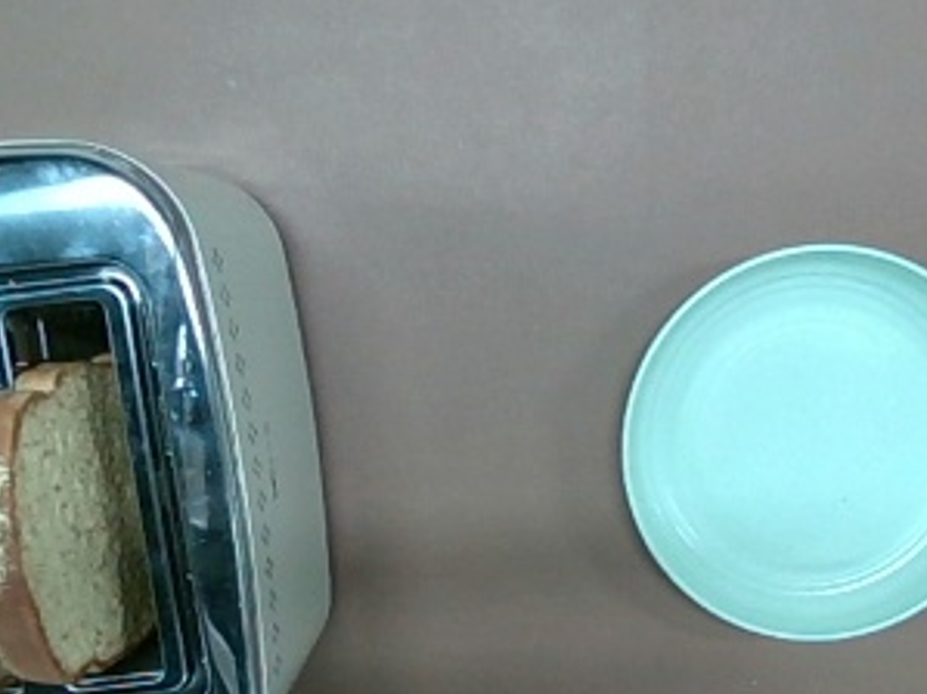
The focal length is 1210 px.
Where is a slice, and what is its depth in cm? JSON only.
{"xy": [51, 491], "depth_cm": 39.8}
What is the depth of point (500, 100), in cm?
58.4
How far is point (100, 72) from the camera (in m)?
0.574
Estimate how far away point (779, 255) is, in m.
0.577
